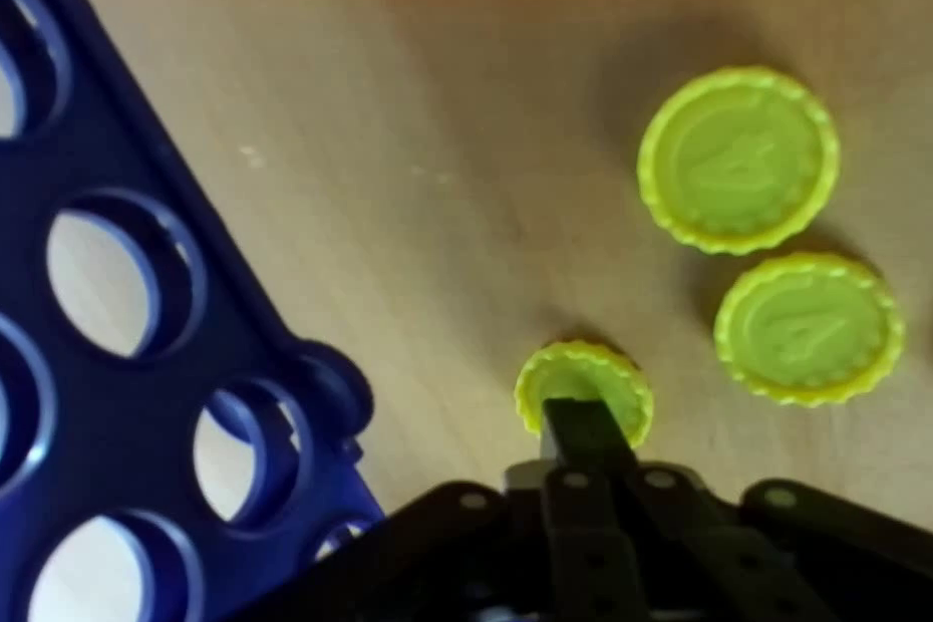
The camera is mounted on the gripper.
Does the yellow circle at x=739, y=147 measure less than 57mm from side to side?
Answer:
yes
